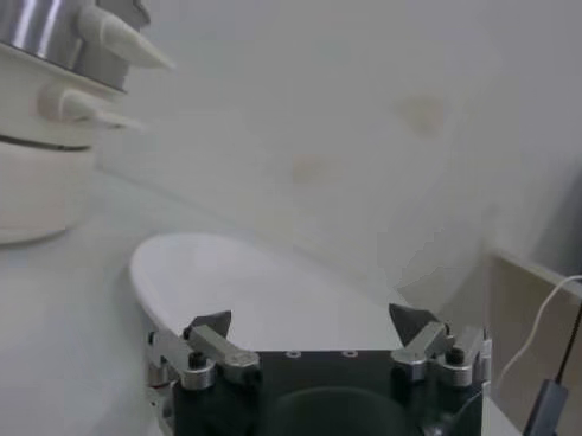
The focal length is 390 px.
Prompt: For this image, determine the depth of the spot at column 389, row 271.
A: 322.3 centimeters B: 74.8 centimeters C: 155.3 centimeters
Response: B

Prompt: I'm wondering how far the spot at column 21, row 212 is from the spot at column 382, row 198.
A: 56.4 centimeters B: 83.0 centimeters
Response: A

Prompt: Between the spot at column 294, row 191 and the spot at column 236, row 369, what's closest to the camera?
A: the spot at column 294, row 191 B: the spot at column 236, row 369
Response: B

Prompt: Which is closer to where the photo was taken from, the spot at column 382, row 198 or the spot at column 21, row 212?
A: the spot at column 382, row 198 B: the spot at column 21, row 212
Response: B

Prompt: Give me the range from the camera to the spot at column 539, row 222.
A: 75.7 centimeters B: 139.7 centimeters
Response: A

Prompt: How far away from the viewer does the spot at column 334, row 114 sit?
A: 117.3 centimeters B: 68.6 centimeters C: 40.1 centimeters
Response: B

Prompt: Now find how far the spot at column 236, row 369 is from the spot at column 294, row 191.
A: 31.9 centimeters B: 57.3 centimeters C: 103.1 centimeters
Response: B

